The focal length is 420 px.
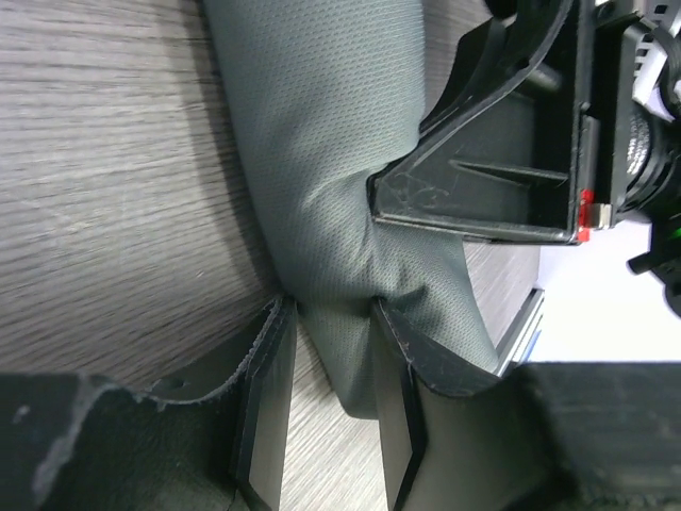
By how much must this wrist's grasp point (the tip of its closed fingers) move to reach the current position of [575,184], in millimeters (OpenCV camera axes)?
(90, -45, 5)

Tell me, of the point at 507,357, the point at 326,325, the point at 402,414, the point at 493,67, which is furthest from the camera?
the point at 507,357

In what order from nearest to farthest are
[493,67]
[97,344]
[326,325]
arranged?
1. [97,344]
2. [326,325]
3. [493,67]

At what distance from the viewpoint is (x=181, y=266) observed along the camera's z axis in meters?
0.118

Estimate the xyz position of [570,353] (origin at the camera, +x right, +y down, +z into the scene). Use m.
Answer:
(0.387, 0.162, 0.700)

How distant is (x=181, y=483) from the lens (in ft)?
0.167

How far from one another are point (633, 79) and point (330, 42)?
0.128 metres

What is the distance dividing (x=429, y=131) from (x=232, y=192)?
0.232 ft

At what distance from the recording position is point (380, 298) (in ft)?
0.455

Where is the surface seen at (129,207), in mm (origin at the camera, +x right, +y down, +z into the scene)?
(-53, -13, 103)

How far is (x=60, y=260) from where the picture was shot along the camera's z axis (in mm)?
92

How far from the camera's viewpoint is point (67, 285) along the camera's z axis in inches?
3.69

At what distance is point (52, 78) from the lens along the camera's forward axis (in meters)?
0.087

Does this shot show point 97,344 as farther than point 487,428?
Yes

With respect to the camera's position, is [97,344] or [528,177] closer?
[97,344]

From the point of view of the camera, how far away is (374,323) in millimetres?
133

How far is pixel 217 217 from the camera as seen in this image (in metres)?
0.126

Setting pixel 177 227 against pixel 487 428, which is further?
pixel 177 227

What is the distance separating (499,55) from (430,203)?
0.089 meters

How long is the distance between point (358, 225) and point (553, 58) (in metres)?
0.107

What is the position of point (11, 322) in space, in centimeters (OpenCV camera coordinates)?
(-6.8, 1.3, 8.5)

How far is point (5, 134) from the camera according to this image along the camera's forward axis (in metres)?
0.082

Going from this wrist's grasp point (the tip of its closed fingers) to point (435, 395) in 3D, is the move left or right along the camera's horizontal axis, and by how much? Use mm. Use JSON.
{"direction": "right", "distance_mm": 18}

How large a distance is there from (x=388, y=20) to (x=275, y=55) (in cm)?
3.2

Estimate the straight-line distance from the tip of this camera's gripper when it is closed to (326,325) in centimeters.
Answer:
0.6

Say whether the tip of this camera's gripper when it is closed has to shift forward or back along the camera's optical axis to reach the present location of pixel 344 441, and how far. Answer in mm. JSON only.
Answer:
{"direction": "forward", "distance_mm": 55}

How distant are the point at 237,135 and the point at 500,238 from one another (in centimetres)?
10.3
